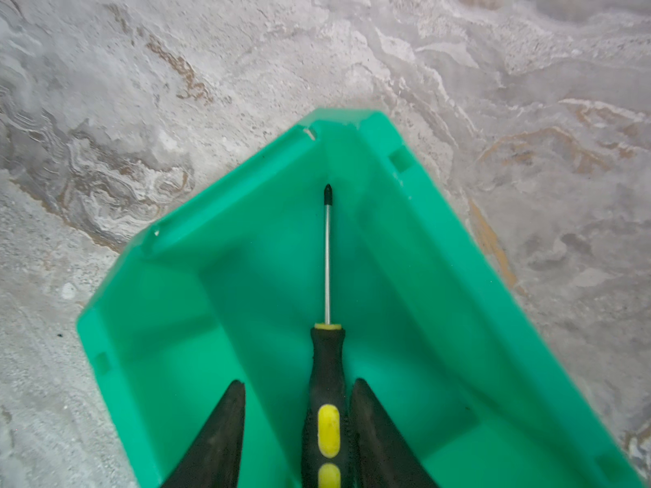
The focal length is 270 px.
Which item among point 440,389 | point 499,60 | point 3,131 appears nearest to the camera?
point 440,389

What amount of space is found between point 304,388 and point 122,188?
0.17 metres

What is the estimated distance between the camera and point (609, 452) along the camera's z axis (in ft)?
0.26

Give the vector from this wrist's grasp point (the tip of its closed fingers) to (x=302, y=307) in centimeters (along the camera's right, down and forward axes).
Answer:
(-0.7, -1.6, 6.4)

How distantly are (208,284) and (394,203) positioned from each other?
122 millimetres

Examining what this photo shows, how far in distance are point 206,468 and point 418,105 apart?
18.5 centimetres

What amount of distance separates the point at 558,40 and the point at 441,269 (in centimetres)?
16.8

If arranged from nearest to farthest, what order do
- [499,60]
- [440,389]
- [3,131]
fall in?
1. [440,389]
2. [499,60]
3. [3,131]

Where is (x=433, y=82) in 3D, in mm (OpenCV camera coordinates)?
(64, -91, 171)

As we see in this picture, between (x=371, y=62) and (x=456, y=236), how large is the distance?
0.450 feet

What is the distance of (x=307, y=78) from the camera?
177 mm

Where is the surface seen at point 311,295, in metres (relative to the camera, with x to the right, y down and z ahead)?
(-0.009, 0.028, 0.159)

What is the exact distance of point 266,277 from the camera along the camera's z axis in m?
0.16

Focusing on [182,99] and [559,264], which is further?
[182,99]

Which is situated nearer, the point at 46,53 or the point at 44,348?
the point at 44,348

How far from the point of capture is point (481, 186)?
6.33 inches

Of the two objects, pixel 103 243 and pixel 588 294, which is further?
pixel 103 243

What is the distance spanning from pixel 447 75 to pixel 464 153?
47mm

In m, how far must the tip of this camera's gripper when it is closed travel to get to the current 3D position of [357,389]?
0.02

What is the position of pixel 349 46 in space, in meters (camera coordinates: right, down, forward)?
(0.015, -0.119, 0.178)

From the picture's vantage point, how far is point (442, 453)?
5.68 inches

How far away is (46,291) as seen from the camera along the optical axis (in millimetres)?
172

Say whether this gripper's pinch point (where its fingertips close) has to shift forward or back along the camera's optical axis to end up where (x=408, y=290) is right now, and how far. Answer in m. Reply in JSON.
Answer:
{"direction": "forward", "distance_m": 0.056}

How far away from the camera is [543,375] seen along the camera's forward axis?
82 mm

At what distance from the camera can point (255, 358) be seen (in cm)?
15.7

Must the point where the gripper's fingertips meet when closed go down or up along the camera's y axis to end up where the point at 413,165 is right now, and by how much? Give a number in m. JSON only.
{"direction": "up", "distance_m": 0.074}

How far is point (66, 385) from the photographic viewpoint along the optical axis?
164 millimetres
